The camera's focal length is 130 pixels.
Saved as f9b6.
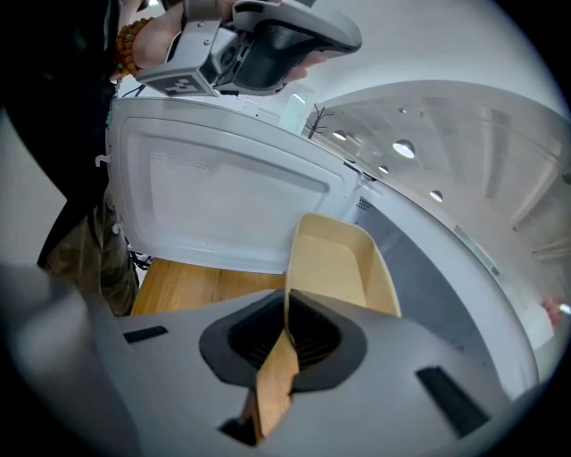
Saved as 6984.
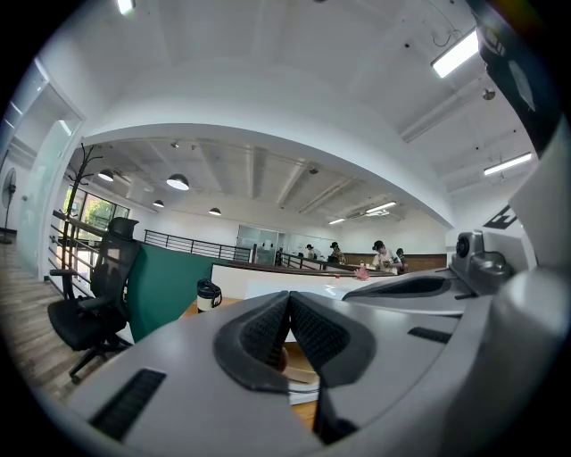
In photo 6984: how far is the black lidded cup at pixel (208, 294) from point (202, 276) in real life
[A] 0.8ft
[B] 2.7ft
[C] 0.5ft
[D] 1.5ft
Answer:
D
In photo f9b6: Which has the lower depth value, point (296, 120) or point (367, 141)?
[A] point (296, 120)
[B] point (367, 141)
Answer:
A
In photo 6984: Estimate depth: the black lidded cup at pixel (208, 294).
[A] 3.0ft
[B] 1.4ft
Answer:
B
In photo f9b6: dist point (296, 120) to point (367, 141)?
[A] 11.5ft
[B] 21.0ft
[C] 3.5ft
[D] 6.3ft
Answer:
A
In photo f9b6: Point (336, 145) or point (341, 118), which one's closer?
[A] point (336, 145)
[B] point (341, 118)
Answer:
B
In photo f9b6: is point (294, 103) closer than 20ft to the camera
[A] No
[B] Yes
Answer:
B
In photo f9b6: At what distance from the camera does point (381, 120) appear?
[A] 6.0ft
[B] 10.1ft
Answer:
B
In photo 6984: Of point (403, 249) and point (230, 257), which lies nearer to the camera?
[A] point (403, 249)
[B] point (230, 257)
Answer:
A
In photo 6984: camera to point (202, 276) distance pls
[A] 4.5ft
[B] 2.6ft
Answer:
B
